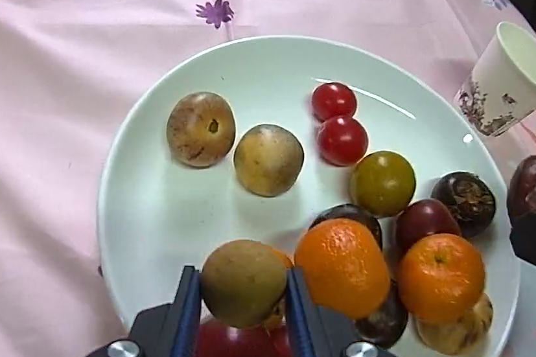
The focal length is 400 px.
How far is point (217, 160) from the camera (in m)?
0.226
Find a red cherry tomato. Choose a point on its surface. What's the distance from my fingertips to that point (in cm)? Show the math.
Where the fingertips would meet: at (239, 280), depth ≈ 13.1 cm
Red cherry tomato: at (343, 140), depth ≈ 23.5 cm
Ahead = object depth − fingertip depth = 23.5 − 13.1 = 10.4 cm
Right of the fingertips ≈ 6.2 cm
Down from the fingertips ≈ -5.7 cm
Distance = √(ahead² + right² + down²) = √(10.4² + 6.2² + (-5.7)²) = 13.4 cm
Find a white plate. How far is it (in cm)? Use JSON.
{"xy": [163, 216], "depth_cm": 21.6}
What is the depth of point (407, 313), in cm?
18.9
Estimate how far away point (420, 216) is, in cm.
20.5
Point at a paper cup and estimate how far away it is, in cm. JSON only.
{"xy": [516, 75], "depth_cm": 22.6}
